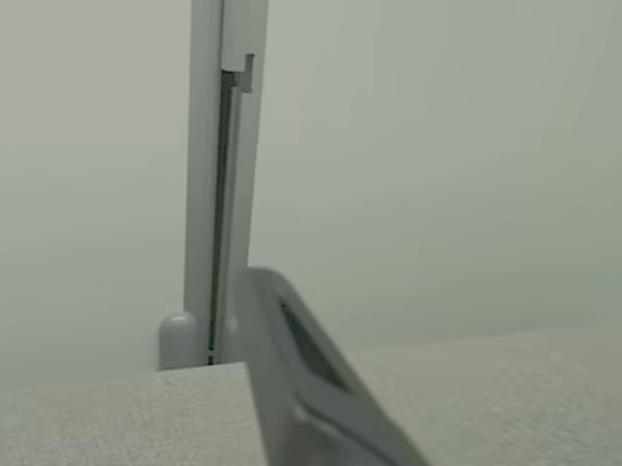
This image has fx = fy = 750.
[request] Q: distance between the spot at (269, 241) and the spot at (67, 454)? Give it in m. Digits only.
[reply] 0.435
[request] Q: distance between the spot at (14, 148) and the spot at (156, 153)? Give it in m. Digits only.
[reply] 0.135
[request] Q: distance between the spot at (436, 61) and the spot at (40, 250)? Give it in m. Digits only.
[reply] 0.421
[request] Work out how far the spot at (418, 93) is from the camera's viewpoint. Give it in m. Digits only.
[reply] 0.773
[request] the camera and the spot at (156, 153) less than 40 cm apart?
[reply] No
